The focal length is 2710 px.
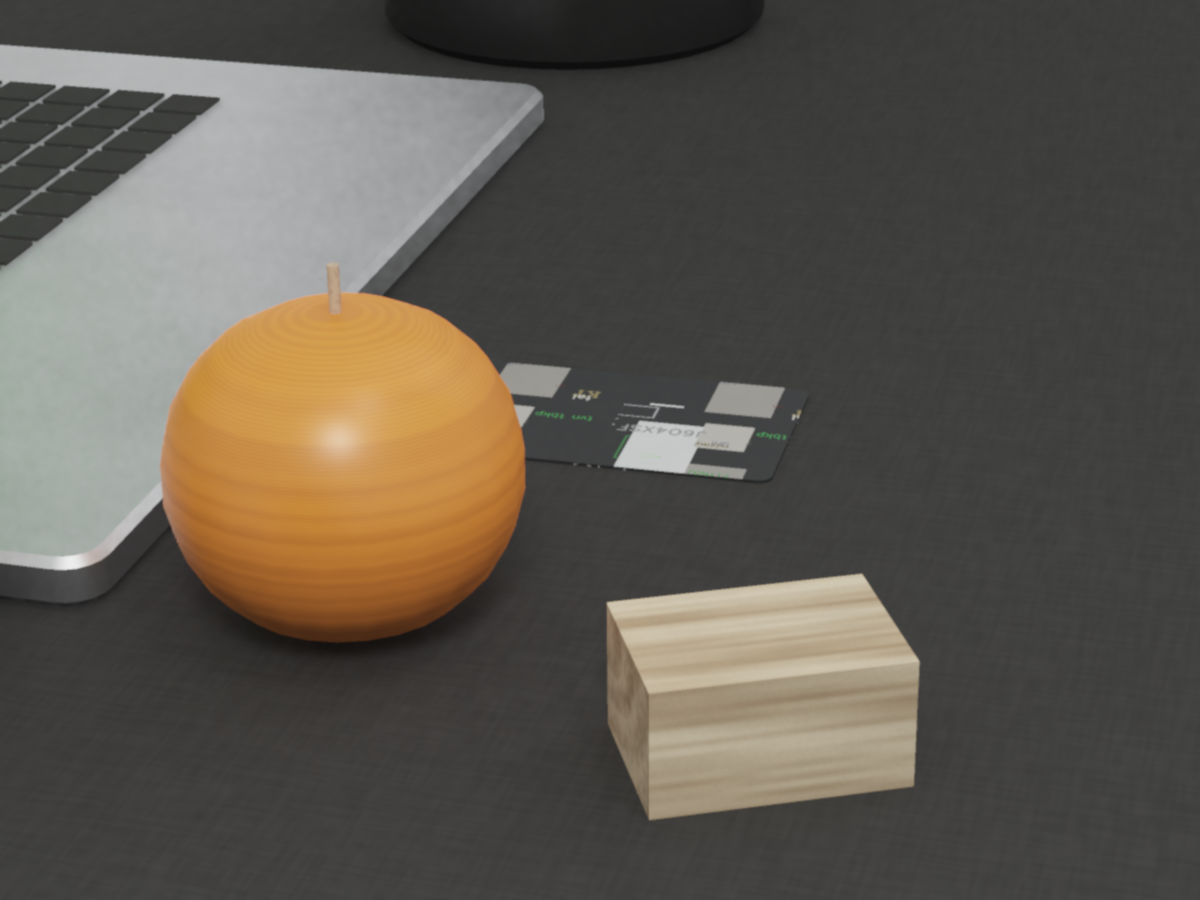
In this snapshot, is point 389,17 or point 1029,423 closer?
point 1029,423

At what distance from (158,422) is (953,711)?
0.209 meters

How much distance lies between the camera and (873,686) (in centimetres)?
50.1

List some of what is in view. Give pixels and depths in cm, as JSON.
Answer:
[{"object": "card", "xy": [652, 422], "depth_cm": 66.2}]

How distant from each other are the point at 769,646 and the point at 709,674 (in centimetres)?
1.6

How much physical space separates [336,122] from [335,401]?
0.327 metres

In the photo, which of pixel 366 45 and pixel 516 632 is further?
pixel 366 45

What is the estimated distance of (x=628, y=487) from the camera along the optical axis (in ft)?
2.071

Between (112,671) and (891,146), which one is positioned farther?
(891,146)

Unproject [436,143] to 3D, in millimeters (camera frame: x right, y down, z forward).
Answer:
(-49, -93, 821)

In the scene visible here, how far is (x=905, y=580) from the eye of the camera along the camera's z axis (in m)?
0.588

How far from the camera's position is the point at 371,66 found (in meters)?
0.933

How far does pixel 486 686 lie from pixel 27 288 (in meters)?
0.230

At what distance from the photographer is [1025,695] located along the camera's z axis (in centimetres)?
54.3

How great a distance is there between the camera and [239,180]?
79.2cm

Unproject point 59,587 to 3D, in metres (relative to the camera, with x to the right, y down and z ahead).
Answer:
(-0.115, 0.029, 0.577)

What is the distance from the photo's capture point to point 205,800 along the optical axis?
1.676 feet

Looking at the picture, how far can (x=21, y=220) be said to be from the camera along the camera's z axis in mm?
760
